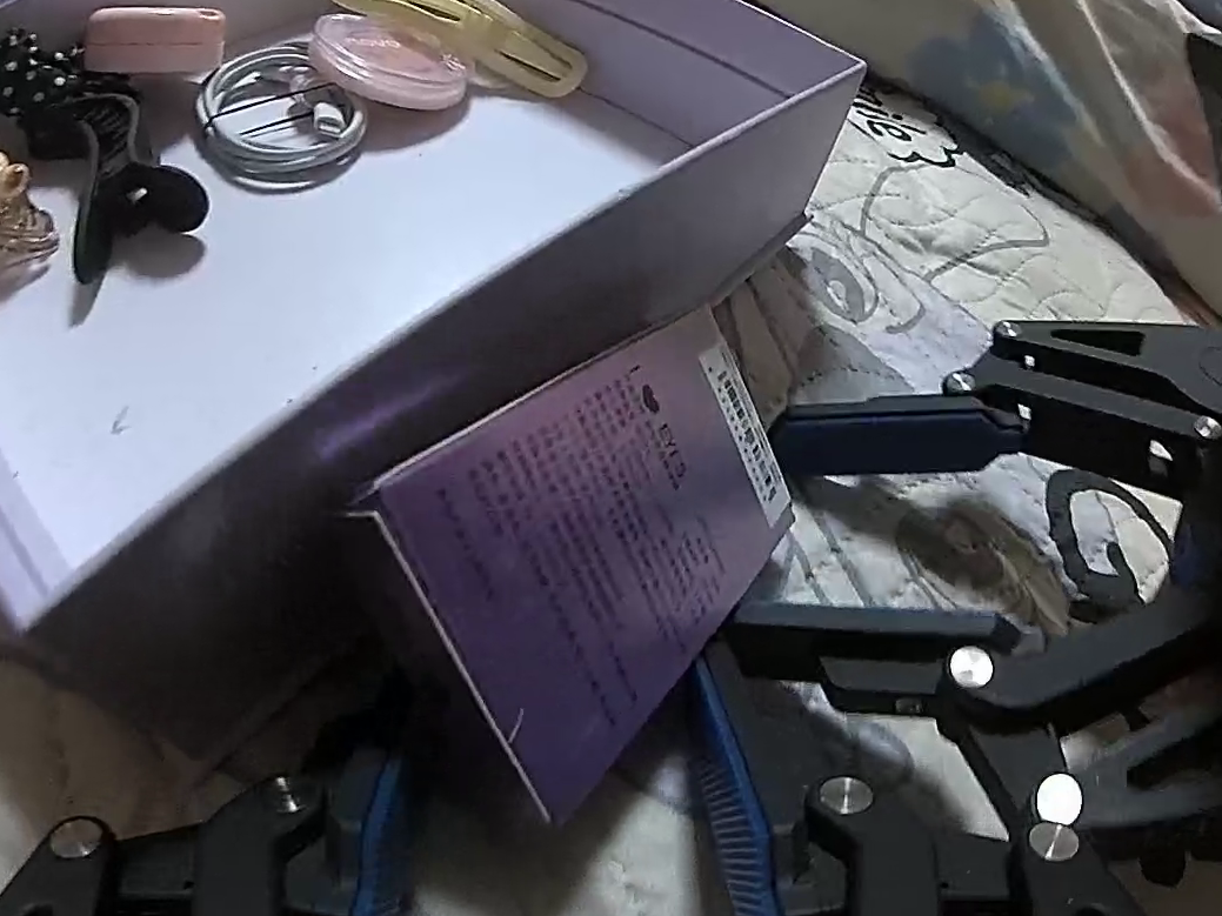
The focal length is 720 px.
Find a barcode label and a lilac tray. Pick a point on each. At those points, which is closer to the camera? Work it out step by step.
Barcode label: at (745, 433), depth ≈ 13.6 cm
Lilac tray: at (446, 335), depth ≈ 8.6 cm
Compare the depths: 8.6 < 13.6
Answer: lilac tray
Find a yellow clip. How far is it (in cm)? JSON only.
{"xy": [446, 18], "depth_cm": 21.2}
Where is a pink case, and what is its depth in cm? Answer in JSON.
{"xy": [158, 38], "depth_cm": 16.6}
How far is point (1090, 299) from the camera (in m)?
0.277
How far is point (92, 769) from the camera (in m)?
0.089
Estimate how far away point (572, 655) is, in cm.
9.1
